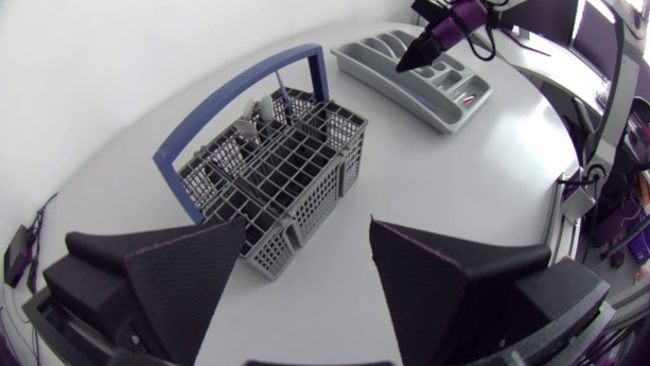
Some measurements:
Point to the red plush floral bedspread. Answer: I don't see a red plush floral bedspread.
How far away from the viewer does pixel <458, 176> sit? Use centimetres. Answer: 38.0 centimetres
Is the basket at <286, 171> more remote from the camera than pixel <456, 173>? Answer: no
Is distance camera to pixel <239, 34> smaller than 90 centimetres? Answer: yes
